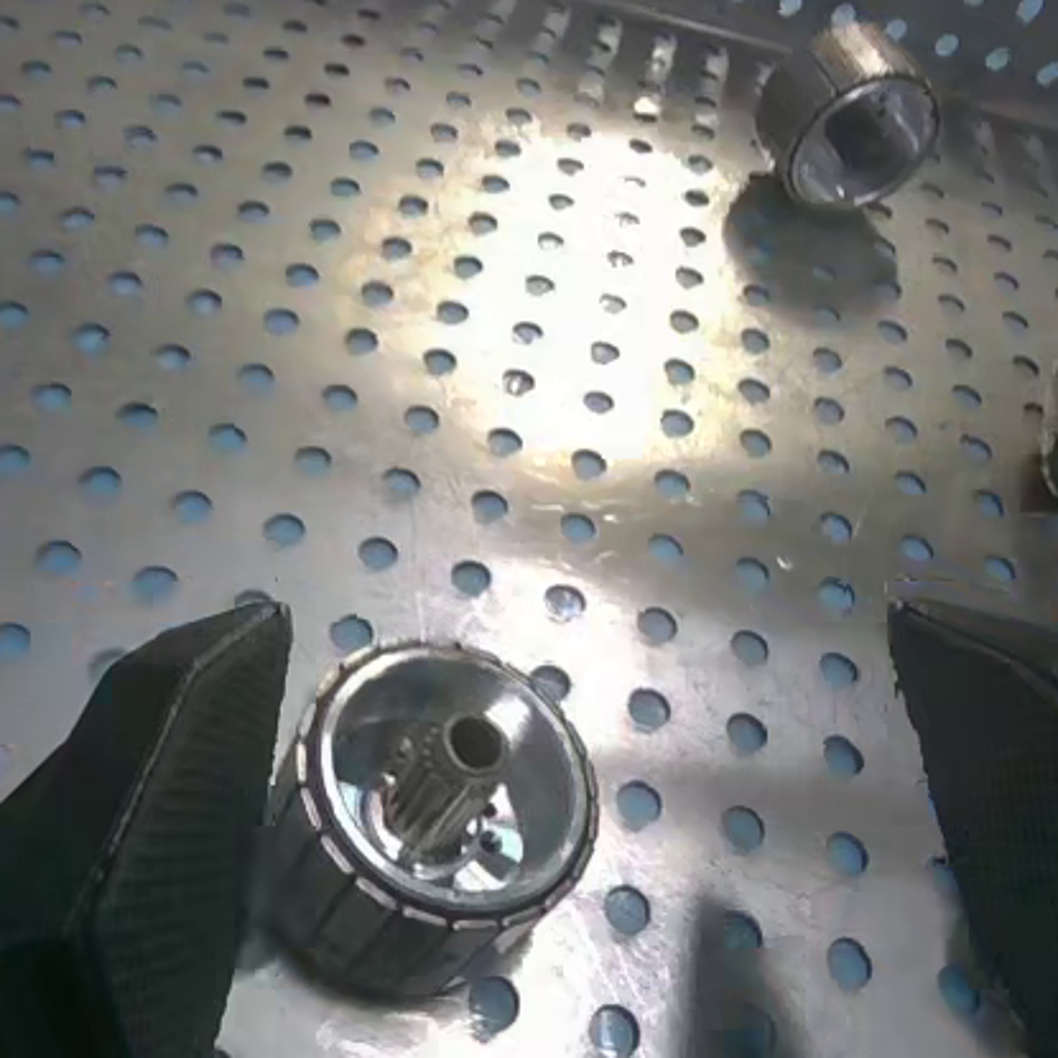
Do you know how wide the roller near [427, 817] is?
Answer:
Around 4.2 centimetres, I'd say.
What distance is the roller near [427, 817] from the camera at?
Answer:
I'd say 10.5 centimetres.
